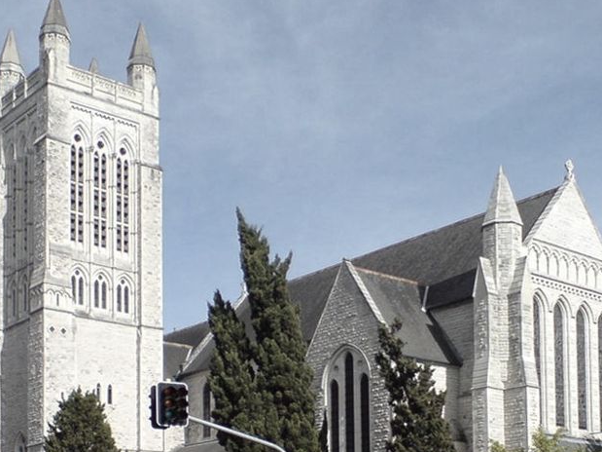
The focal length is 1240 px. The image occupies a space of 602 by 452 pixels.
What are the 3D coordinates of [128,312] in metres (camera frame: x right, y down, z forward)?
(-9.52, 4.76, 68.44)

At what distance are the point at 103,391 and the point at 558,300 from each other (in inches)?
1041

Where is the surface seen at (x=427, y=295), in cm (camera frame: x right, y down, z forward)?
(531, 292, 5183)

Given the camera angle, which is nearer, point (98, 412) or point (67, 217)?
point (98, 412)

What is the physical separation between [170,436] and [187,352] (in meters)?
5.22

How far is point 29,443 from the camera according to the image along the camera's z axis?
64206 mm

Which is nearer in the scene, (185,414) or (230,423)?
(185,414)

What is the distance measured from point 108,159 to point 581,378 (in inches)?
1215

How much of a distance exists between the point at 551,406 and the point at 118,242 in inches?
1160

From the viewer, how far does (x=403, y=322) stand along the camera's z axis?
49.1 m

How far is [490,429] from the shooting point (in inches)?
1807

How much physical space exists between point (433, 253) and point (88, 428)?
16.7 meters

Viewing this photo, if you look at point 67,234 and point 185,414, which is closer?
point 185,414

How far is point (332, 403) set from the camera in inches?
1939

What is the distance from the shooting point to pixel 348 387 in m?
48.6

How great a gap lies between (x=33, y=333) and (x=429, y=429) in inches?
1228

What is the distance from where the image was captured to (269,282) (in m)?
42.2

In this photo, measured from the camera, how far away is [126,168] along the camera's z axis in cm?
7088

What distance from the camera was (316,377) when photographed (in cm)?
4944

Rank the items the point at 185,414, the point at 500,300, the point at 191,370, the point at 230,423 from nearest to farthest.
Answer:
the point at 185,414
the point at 230,423
the point at 500,300
the point at 191,370

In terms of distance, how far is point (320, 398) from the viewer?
49.3 metres

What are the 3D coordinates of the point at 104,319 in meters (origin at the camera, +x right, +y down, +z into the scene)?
(-10.61, 5.02, 66.82)

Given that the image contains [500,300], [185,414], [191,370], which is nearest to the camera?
[185,414]
